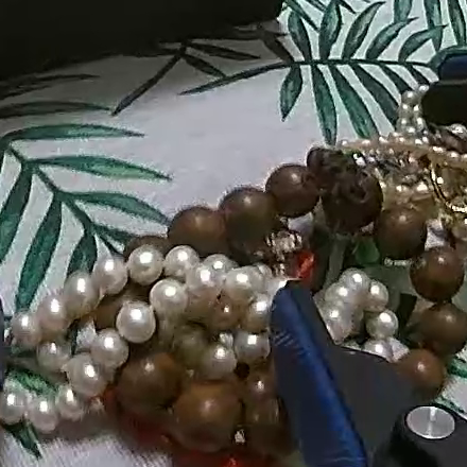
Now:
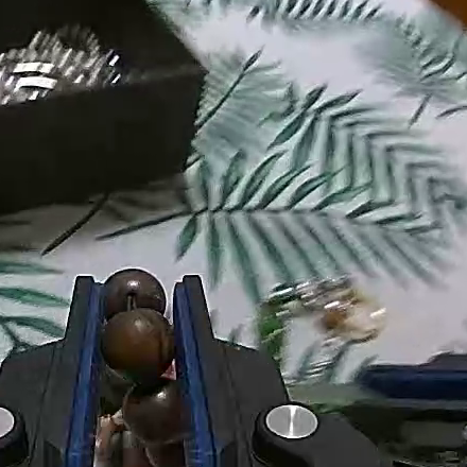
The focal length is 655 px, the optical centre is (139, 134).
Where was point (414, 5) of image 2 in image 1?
out of view
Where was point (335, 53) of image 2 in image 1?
out of view
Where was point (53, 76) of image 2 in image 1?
out of view
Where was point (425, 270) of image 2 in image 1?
out of view
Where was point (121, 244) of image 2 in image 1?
[213, 99]
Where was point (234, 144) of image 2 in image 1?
out of view
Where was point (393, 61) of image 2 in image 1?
out of view
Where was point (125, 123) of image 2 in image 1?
out of view
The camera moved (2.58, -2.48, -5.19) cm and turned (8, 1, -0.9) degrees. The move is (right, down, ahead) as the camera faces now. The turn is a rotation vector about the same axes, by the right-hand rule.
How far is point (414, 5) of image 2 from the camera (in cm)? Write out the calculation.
In image 1: out of view, so can't triangulate
Depth ≈ 44.9 cm
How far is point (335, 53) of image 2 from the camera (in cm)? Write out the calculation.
In image 1: out of view, so can't triangulate
Depth ≈ 38.4 cm
